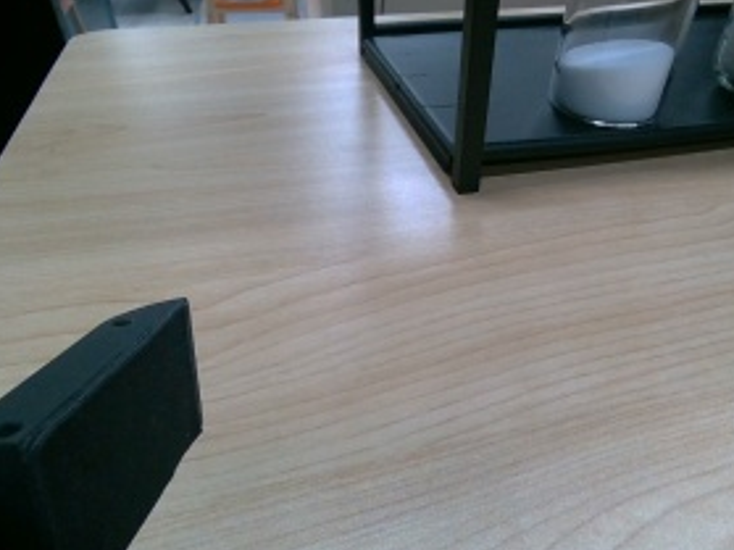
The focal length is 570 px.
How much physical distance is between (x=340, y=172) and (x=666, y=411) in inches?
6.81

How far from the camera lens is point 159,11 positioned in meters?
2.78

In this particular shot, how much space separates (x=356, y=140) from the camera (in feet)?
0.97

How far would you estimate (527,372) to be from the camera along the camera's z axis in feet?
0.56

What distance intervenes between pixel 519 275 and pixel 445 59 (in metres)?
0.20

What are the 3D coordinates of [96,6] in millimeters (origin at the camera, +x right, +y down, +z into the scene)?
(-790, -789, 1755)

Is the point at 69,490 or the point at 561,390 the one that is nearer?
the point at 69,490

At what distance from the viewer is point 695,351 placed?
17.4 centimetres

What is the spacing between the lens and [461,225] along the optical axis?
0.23 meters

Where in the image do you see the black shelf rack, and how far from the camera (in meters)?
(469, 88), 0.222 meters

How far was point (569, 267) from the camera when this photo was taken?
0.21m

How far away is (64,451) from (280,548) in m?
0.08

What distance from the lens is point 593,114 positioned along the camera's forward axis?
279 millimetres

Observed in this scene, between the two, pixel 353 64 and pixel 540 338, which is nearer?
pixel 540 338

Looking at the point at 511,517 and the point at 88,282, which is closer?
the point at 511,517

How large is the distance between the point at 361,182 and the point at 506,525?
6.60 inches

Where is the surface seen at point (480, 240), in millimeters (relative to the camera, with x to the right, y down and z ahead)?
(45, -14, 224)

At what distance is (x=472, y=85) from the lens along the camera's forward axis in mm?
222
